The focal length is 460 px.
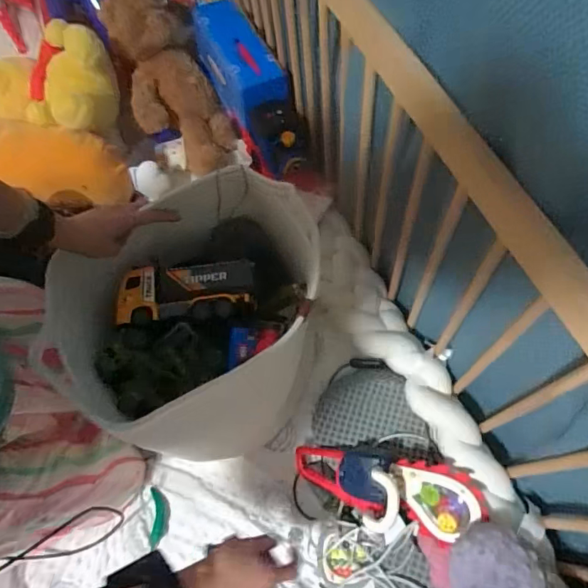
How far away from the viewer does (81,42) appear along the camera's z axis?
81.5 cm

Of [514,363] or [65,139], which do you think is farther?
[65,139]

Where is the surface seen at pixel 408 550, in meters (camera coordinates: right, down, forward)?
(0.167, 0.374, 0.665)

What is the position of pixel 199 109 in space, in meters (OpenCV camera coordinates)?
(-0.196, -0.384, 0.974)

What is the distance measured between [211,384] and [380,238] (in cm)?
43.1

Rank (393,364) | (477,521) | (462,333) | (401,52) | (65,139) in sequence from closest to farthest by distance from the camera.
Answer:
(401,52), (477,521), (462,333), (393,364), (65,139)

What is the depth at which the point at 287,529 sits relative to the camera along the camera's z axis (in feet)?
2.41

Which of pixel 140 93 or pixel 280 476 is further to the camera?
pixel 140 93

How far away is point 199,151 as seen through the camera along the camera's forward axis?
1001 mm

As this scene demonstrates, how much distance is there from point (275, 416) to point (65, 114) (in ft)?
2.15

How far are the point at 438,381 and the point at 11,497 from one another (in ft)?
1.95

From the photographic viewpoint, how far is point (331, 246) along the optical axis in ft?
2.90

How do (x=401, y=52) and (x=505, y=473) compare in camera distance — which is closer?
(x=401, y=52)

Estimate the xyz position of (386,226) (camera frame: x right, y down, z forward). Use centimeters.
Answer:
(16.1, -11.6, 79.3)

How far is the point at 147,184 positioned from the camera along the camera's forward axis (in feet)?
3.08

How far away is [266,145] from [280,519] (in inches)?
26.51

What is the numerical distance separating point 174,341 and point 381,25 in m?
0.46

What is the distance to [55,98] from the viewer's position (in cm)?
85.9

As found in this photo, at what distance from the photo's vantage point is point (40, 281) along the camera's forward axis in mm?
724

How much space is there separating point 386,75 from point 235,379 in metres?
0.39

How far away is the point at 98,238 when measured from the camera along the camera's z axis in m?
0.63

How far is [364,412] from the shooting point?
752 mm

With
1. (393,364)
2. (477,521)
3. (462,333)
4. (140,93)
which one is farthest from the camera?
(140,93)
